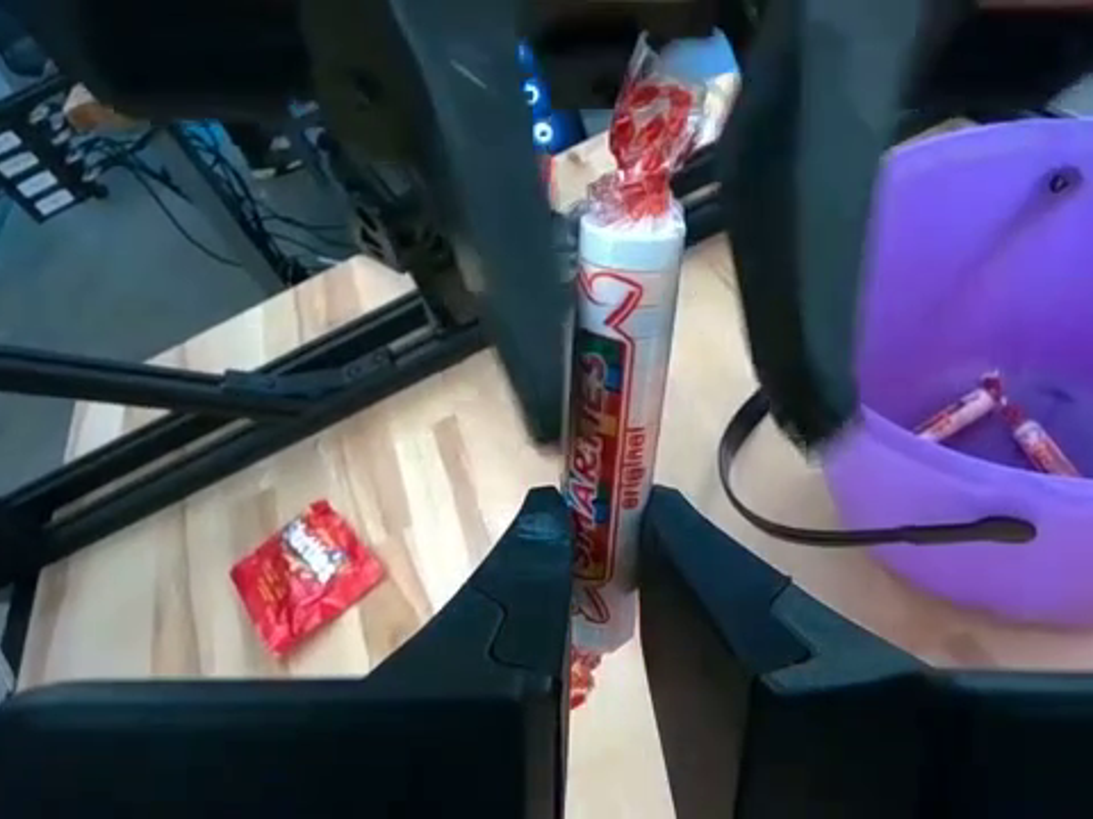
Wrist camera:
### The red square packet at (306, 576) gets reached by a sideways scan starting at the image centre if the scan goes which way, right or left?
Left.

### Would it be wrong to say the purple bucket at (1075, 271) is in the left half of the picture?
Yes.

